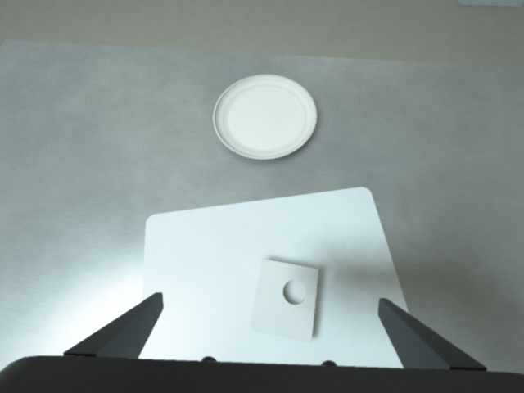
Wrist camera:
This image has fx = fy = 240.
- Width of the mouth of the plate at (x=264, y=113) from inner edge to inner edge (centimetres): 14.9
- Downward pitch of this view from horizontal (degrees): 69
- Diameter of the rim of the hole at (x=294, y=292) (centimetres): 2.5
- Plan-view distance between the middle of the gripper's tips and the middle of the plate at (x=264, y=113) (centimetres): 24.9
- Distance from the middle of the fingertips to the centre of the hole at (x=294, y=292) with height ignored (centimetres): 2.6
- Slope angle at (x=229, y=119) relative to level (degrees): 4
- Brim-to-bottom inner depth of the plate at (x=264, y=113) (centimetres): 0.9
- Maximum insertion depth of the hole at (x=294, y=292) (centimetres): 1.1
